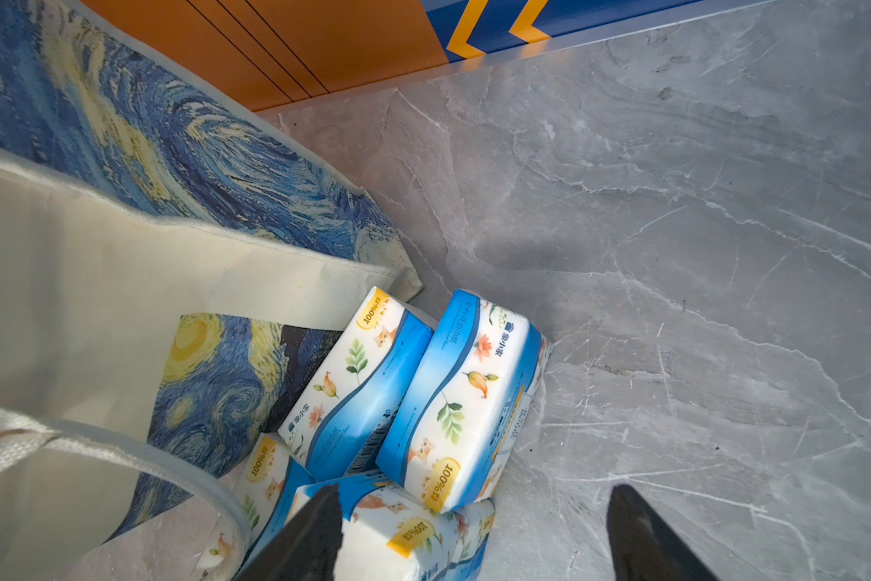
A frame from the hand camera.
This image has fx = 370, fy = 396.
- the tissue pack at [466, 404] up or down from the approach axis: down
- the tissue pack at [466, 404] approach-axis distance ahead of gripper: 0.13 m
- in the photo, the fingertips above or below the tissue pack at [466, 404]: below
